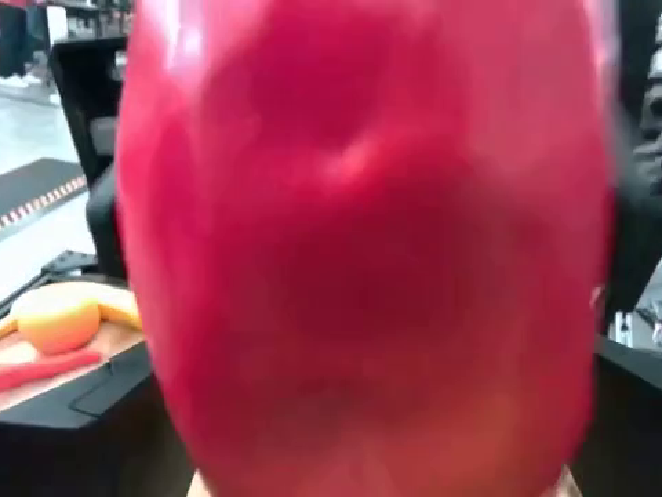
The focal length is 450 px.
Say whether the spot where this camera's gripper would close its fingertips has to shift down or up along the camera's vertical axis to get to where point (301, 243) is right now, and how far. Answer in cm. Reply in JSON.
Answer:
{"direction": "up", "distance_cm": 2.1}

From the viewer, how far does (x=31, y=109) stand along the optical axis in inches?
160.80

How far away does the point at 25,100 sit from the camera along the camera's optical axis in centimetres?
431.1

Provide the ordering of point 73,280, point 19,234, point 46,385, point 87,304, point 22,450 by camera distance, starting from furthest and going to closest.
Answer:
point 19,234 > point 73,280 > point 87,304 > point 46,385 > point 22,450

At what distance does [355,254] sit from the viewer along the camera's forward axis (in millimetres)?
54

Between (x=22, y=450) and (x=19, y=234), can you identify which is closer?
(x=22, y=450)

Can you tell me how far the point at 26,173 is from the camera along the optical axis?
291.8 centimetres

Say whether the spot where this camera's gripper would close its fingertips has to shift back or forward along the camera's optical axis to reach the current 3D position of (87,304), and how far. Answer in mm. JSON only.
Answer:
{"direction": "forward", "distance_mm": 397}

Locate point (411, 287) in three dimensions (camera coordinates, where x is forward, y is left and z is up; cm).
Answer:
(5.7, -1.0, -0.5)

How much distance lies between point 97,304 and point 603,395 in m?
0.55

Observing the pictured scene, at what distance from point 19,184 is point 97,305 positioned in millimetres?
2816

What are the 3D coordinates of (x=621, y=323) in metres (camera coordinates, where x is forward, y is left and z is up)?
(0.541, -0.362, -0.094)

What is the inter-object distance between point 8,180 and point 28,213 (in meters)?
0.51

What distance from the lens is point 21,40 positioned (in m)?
4.56

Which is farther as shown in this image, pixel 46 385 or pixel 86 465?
pixel 46 385

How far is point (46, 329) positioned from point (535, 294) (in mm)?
535

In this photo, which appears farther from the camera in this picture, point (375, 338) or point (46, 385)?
point (46, 385)

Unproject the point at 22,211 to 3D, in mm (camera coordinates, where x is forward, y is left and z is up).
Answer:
(2481, 1693, 200)

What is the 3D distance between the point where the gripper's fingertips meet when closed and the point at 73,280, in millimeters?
591

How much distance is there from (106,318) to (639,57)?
56.4cm

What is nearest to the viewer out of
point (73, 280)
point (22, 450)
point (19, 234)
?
point (22, 450)

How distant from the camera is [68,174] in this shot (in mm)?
2991

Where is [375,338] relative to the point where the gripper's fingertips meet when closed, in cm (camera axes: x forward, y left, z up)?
(-5.1, 0.7, 0.8)

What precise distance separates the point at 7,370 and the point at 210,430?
49.8cm

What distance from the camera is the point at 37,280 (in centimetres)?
57.6

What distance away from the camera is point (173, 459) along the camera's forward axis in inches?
3.07

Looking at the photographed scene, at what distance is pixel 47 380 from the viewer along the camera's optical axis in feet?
1.51
